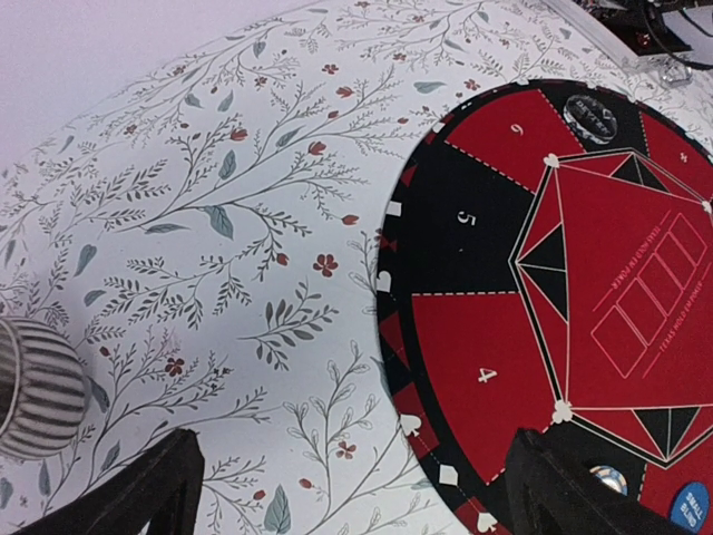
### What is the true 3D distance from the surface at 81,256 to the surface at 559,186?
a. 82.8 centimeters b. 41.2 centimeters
b. 41.2 centimeters

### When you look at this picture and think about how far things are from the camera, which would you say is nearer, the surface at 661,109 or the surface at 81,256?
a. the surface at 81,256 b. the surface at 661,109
a. the surface at 81,256

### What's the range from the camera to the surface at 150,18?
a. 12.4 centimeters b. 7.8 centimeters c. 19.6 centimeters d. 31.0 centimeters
d. 31.0 centimeters

